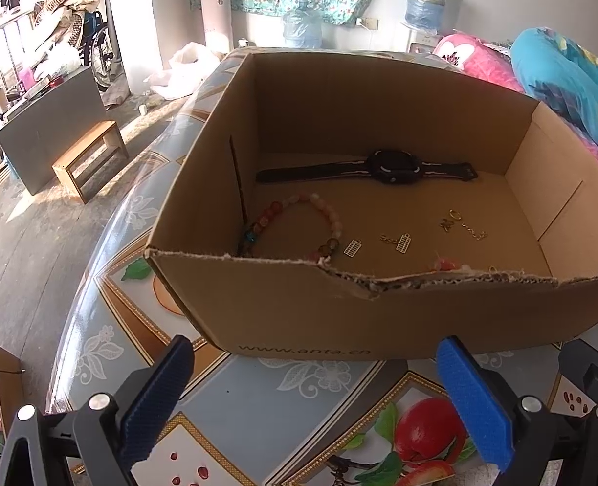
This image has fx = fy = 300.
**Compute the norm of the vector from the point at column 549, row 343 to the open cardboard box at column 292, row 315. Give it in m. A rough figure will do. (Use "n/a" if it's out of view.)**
In the real scene, the point at column 549, row 343 and the open cardboard box at column 292, row 315 are separated by 0.22 metres, point to point.

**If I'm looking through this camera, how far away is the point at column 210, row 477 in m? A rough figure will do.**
The point at column 210, row 477 appears at a camera distance of 0.13 metres.

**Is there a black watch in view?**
Yes.

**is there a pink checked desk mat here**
No.

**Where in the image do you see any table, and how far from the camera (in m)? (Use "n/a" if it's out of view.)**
column 263, row 398, 0.17 metres

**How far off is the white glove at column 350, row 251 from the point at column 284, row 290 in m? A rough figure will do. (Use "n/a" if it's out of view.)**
n/a

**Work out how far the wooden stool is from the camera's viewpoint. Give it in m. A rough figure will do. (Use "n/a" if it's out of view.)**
In camera coordinates, the wooden stool has a depth of 1.03 metres.

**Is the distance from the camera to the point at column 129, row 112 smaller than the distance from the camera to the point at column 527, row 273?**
No.

